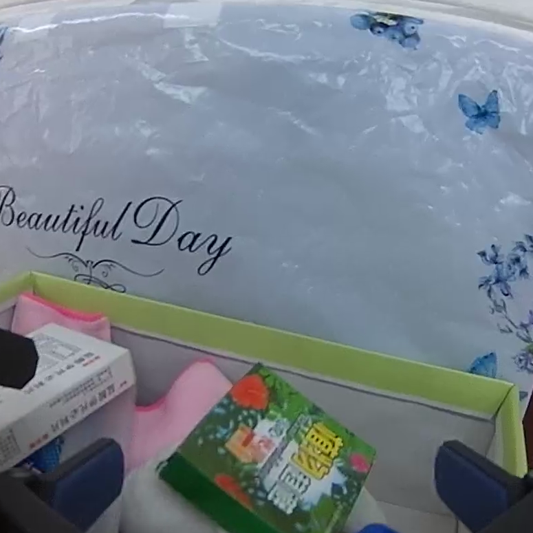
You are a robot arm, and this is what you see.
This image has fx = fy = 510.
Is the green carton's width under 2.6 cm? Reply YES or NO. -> NO
